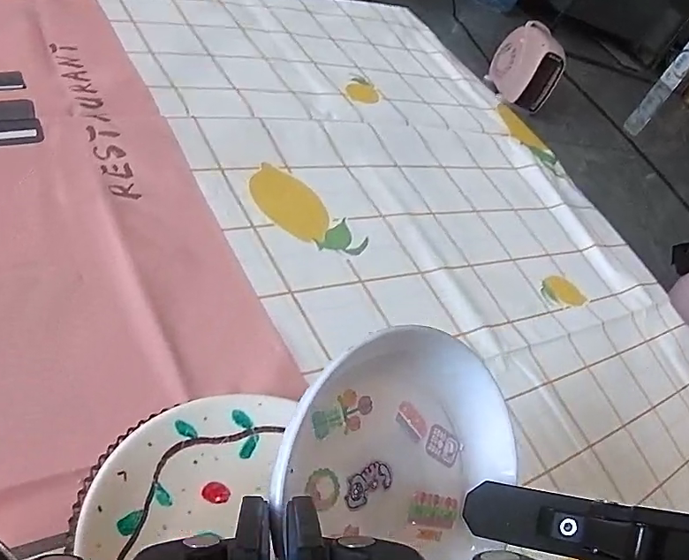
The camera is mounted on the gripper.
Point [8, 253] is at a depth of 0.286 meters.
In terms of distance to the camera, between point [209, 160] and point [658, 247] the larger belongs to point [658, 247].
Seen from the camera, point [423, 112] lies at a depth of 0.568 meters.
